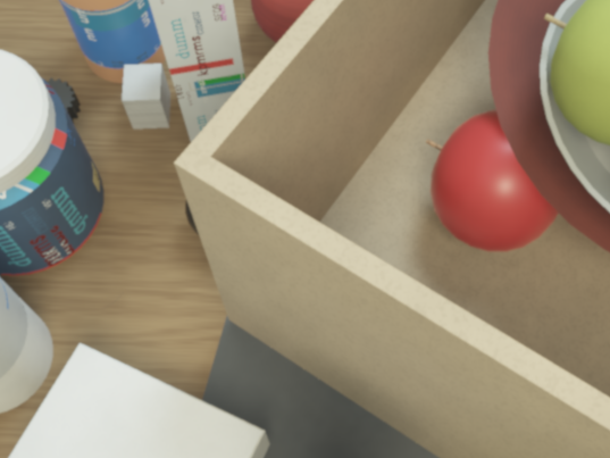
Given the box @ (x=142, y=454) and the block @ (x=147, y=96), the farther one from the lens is the block.
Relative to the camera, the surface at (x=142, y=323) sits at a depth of 44.1 centimetres.
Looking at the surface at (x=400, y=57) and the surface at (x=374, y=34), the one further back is the surface at (x=400, y=57).
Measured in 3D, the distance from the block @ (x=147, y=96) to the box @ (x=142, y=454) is 20.4 centimetres.
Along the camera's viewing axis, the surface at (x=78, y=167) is 42.1 centimetres out.
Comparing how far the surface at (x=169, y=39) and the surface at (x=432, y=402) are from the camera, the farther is the surface at (x=169, y=39).
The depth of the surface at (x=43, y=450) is 37.6 centimetres.
